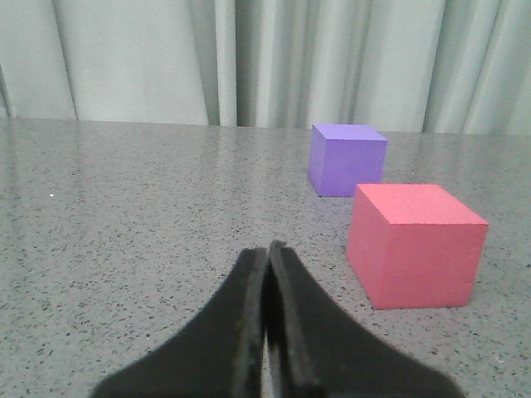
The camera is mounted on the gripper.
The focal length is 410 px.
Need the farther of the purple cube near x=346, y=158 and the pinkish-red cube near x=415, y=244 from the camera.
The purple cube.
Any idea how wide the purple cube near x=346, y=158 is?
0.080 m.
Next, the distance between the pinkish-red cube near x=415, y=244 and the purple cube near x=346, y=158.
0.166 m.
